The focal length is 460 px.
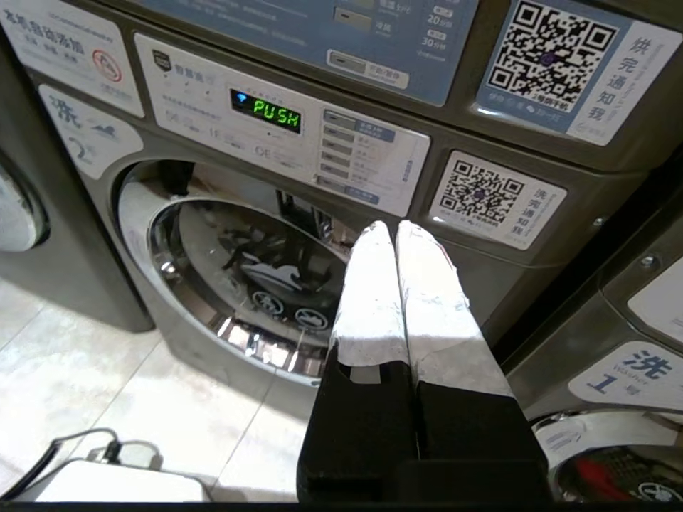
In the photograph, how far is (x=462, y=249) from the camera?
47.1cm

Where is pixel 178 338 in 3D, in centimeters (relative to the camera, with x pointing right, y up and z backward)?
(-37.0, -18.6, -107.0)

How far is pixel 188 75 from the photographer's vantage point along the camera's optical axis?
0.42 m

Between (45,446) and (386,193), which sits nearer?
(386,193)

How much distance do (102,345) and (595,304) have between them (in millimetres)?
1202

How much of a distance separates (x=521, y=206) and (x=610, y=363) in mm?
214

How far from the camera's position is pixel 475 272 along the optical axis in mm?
495

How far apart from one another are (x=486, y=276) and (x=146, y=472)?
0.97 metres

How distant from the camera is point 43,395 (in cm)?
117.0

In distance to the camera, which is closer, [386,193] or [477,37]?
[477,37]

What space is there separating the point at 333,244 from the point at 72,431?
95.8 centimetres

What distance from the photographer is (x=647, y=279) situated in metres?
0.40

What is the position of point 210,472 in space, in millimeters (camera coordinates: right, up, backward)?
(-309, -512, -1105)

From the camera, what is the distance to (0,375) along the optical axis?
1.19 m

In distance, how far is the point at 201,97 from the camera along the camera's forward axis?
17.19 inches

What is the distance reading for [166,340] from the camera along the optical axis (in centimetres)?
115.1

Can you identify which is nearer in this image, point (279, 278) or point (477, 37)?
point (477, 37)
